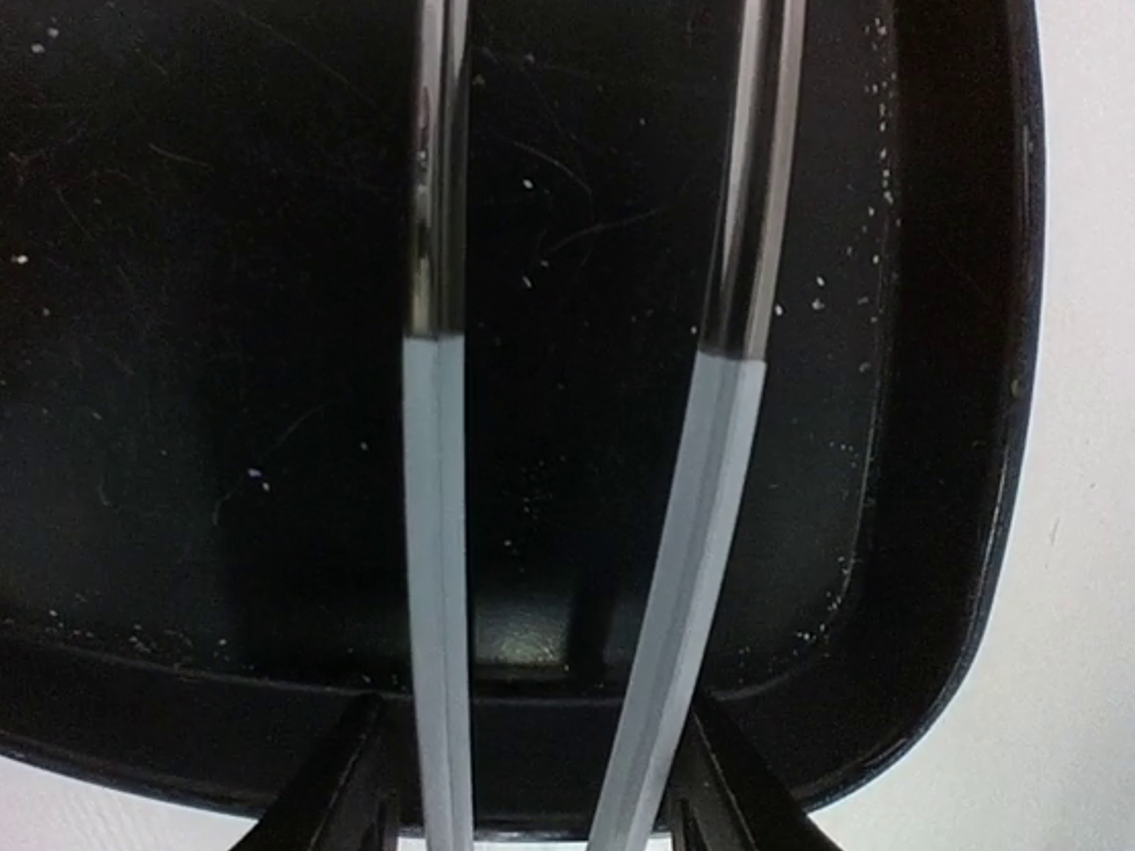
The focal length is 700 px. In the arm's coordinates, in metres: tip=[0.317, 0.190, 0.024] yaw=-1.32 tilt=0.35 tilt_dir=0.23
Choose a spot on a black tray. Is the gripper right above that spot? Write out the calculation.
Black tray: pixel (154, 91)
Going straight down, the gripper lands at: (531, 644)
Offset right in the image ≈ -0.064 m
Offset up in the image ≈ 0.100 m
Image right, in the arm's axes = (cos(yaw), sin(yaw)) = (cos(-1.32), sin(-1.32)) = (0.248, -0.969)
Image up, in the arm's axes = (-sin(yaw), cos(yaw)) = (0.969, 0.248)
Move = offset right * image right + offset up * image up = -0.064 * (0.248, -0.969) + 0.100 * (0.969, 0.248) = (0.081, 0.087) m
Target = tip + move = (0.317, 0.190) + (0.081, 0.087) = (0.398, 0.277) m
Length of the move = sqrt(0.081^2 + 0.087^2) = 0.119 m
Lined up (within 0.02 m)? 0.119 >= 0.02, so no
